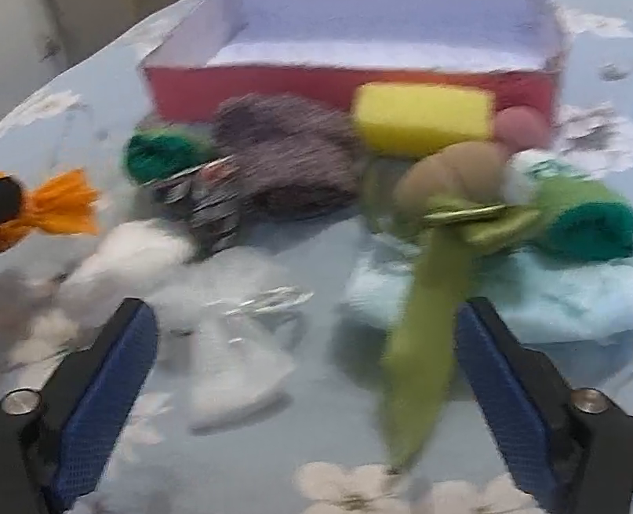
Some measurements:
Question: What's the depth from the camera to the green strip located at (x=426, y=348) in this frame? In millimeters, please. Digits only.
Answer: 162

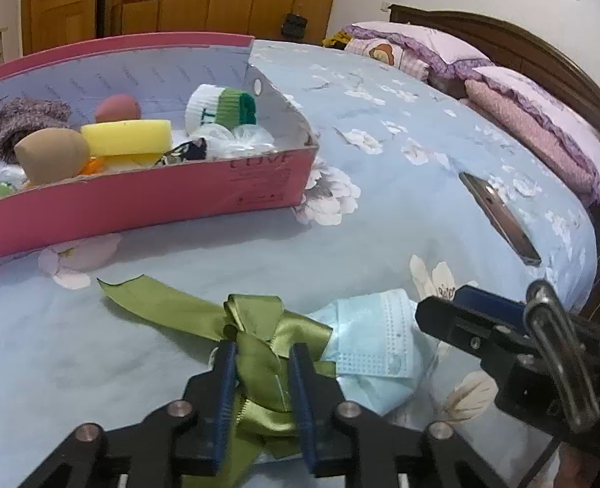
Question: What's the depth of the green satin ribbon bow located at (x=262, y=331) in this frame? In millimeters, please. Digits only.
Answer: 123

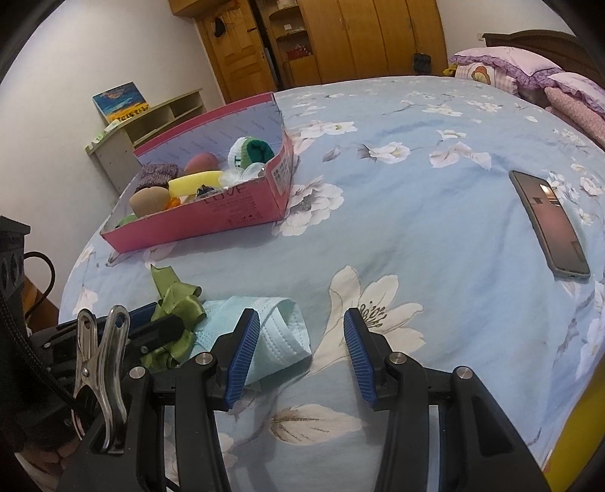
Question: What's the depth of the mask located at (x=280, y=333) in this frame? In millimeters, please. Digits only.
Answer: 125

